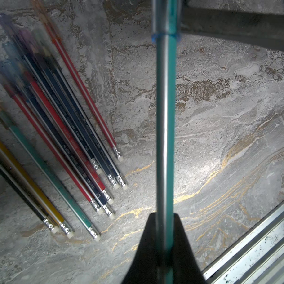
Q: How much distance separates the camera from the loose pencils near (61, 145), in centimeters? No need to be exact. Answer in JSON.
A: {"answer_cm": 20}
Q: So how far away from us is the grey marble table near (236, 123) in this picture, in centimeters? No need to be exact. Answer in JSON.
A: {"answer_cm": 21}
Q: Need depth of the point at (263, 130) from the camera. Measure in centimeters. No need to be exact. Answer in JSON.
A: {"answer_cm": 21}
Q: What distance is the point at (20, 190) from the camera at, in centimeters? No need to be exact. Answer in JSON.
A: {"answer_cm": 20}
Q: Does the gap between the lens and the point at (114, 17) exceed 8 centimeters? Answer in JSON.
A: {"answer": true}
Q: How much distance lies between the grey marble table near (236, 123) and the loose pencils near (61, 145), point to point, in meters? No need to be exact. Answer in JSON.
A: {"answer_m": 0.23}
